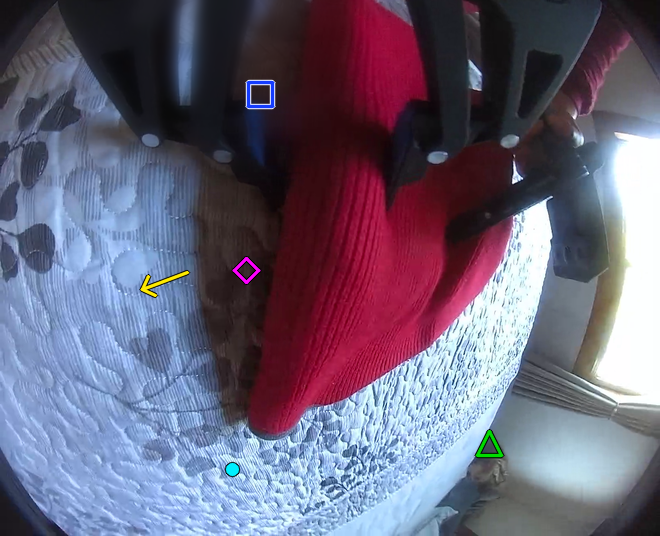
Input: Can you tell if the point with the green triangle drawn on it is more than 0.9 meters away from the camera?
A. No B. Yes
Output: B. Yes
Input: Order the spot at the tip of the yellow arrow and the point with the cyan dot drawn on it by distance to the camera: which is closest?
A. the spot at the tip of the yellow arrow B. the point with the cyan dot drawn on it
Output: A. the spot at the tip of the yellow arrow
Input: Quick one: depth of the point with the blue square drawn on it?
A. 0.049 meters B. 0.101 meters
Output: B. 0.101 meters
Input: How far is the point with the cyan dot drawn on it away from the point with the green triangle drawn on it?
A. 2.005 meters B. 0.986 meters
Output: A. 2.005 meters
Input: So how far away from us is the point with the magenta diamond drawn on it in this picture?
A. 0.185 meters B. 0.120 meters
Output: B. 0.120 meters
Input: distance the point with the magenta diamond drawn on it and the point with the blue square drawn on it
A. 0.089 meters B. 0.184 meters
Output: A. 0.089 meters
